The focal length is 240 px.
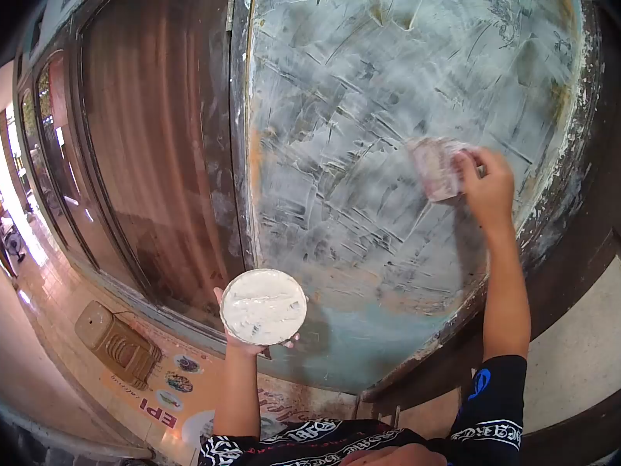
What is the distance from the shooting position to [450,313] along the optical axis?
566 mm

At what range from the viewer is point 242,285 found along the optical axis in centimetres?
42.9

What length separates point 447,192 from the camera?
1.160 feet

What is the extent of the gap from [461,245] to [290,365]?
102.8 cm

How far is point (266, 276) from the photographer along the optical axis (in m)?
0.438

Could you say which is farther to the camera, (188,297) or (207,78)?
(188,297)

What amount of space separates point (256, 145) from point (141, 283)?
1115 millimetres

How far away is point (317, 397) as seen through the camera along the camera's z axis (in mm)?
1275

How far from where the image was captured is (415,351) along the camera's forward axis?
29.05 inches

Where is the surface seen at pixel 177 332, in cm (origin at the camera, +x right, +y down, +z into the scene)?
(-86.8, 63.7, 127.7)

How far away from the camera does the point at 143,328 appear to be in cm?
143.5

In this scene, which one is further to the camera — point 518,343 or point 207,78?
point 207,78

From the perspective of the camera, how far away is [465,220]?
0.389 meters

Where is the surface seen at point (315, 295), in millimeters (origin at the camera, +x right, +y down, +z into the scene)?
(13, 172, 644)

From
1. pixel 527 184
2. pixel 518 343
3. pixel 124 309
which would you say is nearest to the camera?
pixel 518 343

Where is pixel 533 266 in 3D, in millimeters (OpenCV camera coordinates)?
(475, 69, 338)

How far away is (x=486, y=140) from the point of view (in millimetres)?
289

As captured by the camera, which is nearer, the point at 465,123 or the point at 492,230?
the point at 492,230

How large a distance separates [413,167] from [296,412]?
4.849 feet

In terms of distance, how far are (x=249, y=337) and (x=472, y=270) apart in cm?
49.8

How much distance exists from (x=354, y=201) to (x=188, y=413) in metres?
1.607

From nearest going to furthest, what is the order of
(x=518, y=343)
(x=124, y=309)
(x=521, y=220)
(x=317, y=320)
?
(x=518, y=343), (x=521, y=220), (x=317, y=320), (x=124, y=309)

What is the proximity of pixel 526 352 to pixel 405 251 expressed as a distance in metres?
0.331
